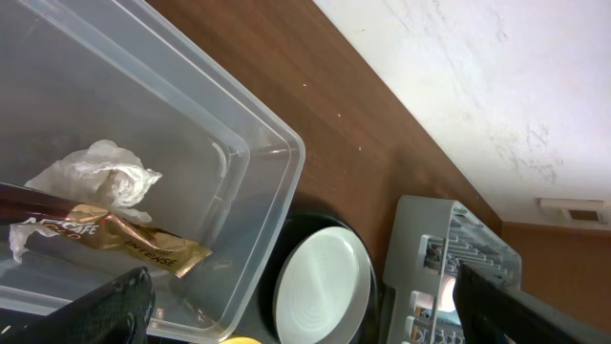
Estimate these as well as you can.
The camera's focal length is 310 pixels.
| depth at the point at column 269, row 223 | 27.5 cm. |
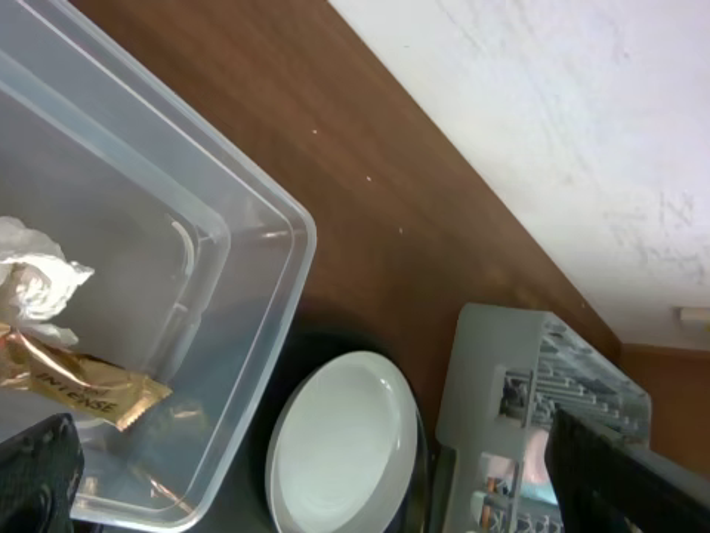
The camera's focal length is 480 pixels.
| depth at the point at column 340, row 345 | 44.6 cm. |
